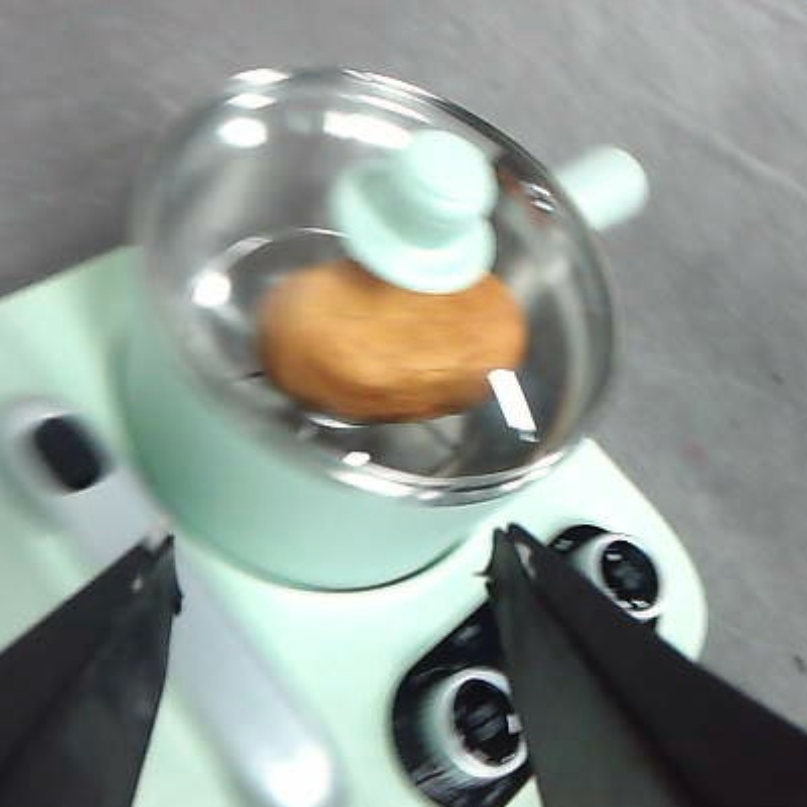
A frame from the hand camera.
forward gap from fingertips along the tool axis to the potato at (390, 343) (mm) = 159
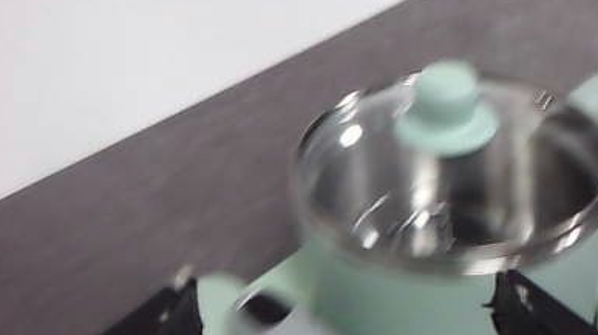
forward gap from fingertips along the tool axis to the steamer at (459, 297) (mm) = 147
